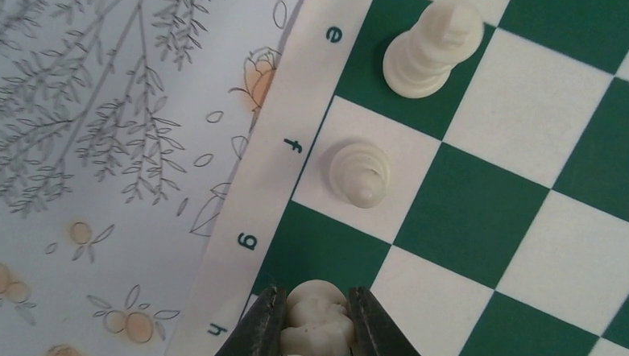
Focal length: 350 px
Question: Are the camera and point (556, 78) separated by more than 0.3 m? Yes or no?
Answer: no

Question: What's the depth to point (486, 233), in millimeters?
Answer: 113 mm

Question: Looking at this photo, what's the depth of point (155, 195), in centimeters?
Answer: 12.4 cm

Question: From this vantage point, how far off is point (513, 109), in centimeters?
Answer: 10.7 cm

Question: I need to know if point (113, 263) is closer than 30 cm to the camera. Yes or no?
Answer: yes

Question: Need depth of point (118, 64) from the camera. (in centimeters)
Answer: 11.9 cm

